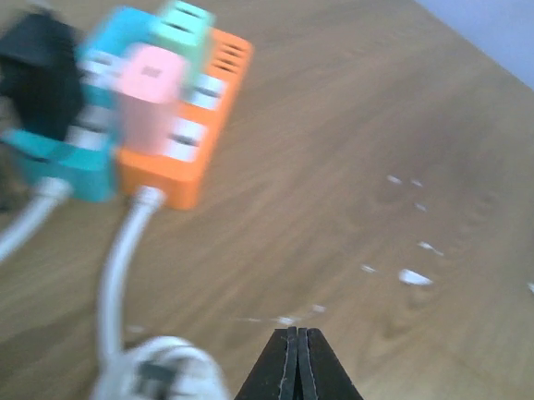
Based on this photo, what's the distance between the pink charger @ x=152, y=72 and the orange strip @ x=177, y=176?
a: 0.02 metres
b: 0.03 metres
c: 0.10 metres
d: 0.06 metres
d
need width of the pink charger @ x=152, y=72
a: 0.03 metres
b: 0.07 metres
a
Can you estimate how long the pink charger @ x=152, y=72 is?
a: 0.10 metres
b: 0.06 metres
b
